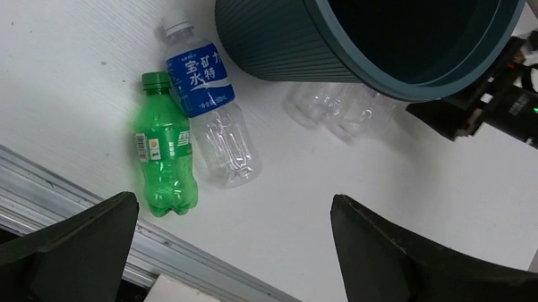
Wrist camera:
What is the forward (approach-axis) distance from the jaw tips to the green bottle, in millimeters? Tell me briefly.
Approximately 182 mm.
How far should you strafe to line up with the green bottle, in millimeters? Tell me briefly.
Roughly 85 mm left for the green bottle.
